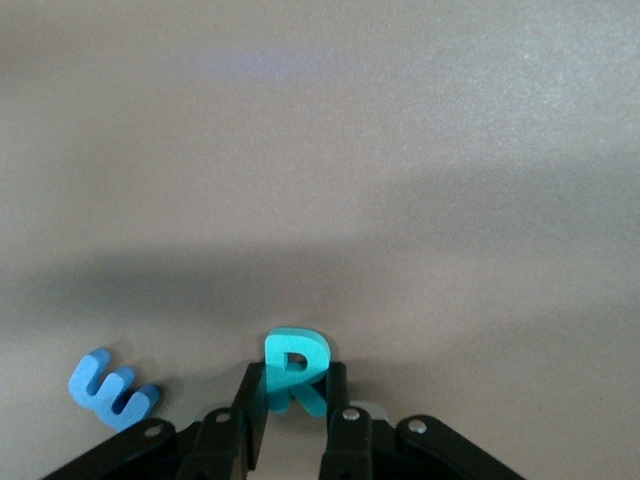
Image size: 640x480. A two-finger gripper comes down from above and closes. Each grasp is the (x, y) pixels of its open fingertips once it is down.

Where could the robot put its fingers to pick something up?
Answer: [[94, 425], [140, 351]]

